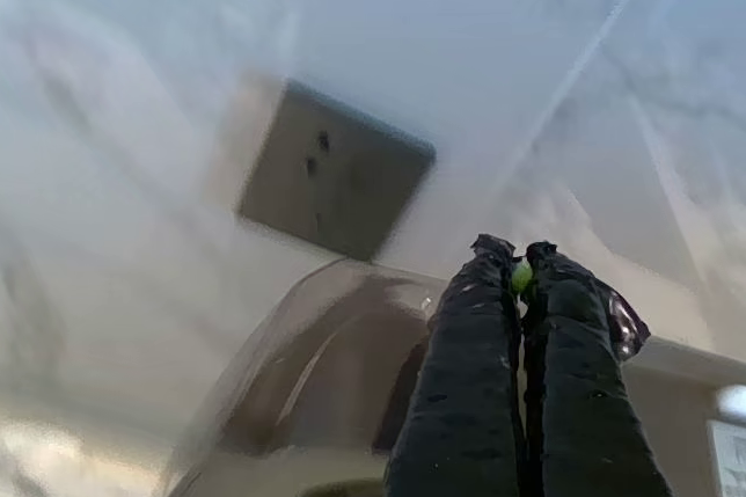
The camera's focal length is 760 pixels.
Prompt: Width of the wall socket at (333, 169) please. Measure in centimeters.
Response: approx. 8.9 cm

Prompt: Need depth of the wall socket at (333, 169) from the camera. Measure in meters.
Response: approx. 0.433 m

